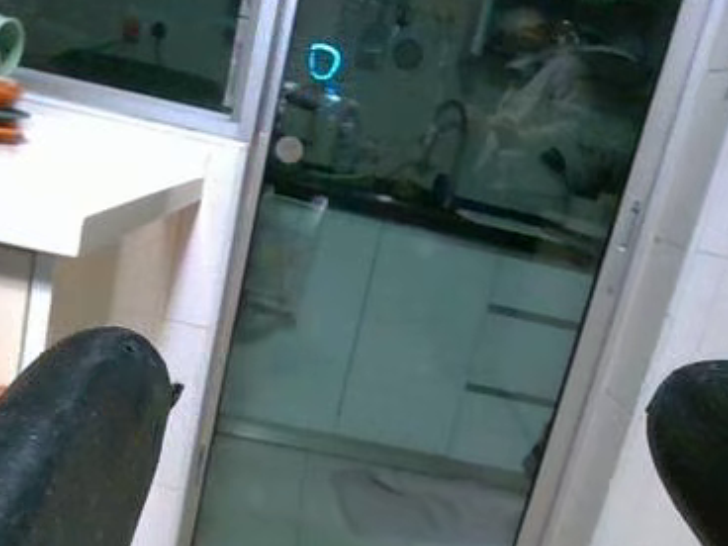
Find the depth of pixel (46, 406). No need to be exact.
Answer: It's about 7cm away.
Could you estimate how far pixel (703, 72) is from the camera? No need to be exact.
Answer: Its depth is about 108cm.
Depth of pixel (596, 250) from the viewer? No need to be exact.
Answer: It's about 119cm away.
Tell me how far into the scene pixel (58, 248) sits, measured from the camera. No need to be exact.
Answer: About 63cm.
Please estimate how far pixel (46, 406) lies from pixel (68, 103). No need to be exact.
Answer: Estimated: 108cm.
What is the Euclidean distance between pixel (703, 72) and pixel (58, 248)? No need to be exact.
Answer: approx 86cm
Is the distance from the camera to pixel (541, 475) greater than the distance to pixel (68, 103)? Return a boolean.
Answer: True
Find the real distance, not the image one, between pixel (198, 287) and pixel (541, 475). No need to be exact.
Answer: About 60cm apart.
